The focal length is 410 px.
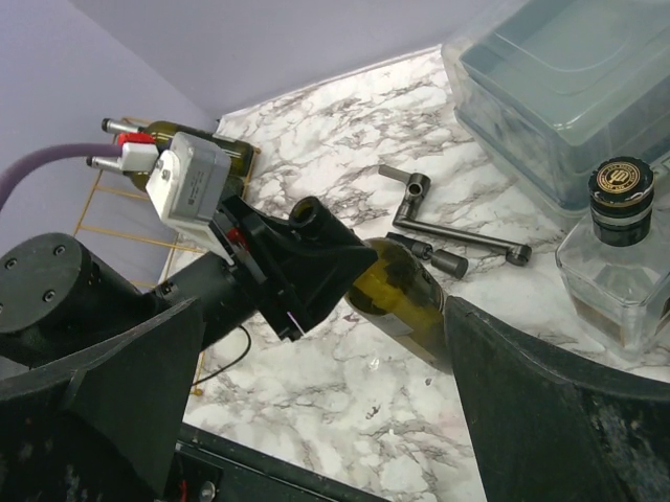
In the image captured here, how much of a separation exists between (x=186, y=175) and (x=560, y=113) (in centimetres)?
27.7

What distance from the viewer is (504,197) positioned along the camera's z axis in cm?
54.2

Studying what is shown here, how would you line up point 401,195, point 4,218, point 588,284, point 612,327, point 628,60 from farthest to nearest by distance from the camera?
point 4,218
point 401,195
point 612,327
point 628,60
point 588,284

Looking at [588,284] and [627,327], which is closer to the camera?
[588,284]

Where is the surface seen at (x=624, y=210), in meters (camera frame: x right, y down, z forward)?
(0.146, -0.022, 0.208)

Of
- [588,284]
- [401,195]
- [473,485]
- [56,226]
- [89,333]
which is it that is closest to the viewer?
[89,333]

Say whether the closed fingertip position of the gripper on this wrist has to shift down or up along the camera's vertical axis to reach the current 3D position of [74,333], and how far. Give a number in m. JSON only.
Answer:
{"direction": "down", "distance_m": 0.024}

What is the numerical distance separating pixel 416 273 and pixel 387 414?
0.244 m

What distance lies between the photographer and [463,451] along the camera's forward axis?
44.9 cm

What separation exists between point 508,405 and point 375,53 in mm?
821

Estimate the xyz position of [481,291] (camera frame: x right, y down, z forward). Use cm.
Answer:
(17.8, 4.6, 51.0)

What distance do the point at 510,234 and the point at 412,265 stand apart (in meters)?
0.227

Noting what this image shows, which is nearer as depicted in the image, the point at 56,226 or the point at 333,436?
the point at 333,436

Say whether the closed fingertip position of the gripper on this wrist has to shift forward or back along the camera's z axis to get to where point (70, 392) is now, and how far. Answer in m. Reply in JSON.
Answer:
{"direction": "back", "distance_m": 0.072}

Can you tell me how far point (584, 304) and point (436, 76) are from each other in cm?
50.9

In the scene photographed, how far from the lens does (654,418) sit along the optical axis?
0.049 m

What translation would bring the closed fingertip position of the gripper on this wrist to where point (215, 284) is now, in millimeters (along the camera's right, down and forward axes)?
(-75, 1, 121)

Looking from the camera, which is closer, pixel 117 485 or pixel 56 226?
pixel 117 485

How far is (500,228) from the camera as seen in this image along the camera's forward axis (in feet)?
1.730

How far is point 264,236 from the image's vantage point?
0.255 metres

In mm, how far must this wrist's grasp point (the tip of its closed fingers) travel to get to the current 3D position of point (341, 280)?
168

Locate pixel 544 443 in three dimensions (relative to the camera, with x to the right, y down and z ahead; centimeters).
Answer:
(3.9, 3.6, 7.7)

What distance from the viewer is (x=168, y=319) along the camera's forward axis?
122mm

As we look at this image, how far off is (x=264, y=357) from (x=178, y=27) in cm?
68.6

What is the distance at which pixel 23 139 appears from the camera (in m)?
0.741

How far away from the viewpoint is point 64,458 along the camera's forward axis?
7.5 centimetres

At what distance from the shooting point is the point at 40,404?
0.069 meters
